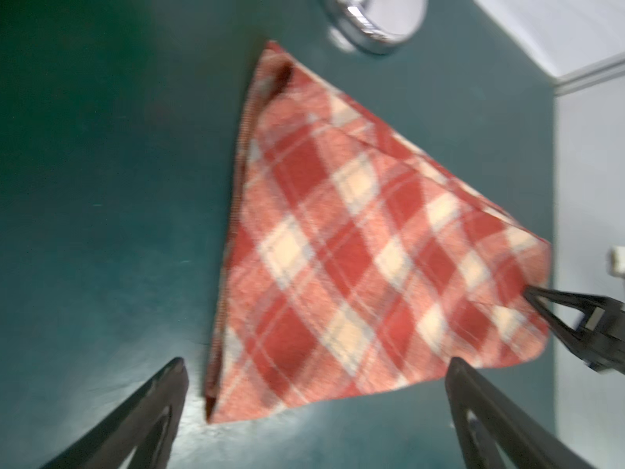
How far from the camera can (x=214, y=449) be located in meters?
0.20

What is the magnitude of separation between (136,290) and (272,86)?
0.18 m

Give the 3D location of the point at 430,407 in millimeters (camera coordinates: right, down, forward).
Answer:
(147, 201, 327)

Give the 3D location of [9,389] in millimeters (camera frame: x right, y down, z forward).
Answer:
(-164, 79, 146)

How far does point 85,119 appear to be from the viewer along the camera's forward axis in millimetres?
161

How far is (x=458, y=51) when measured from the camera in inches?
14.35

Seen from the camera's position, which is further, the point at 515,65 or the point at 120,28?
the point at 515,65

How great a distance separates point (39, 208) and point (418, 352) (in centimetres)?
32.9

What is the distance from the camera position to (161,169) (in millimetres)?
182

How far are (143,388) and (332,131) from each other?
8.31 inches

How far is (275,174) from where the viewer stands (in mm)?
213

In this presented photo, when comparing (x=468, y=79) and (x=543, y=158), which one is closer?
(x=468, y=79)

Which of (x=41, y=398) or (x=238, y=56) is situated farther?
(x=238, y=56)

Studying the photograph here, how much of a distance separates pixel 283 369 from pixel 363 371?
0.08 meters

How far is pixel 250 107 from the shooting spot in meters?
0.21

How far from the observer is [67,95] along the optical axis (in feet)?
0.52

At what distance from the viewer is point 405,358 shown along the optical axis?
0.27 metres

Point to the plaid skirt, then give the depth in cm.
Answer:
[349, 244], 24.6 cm
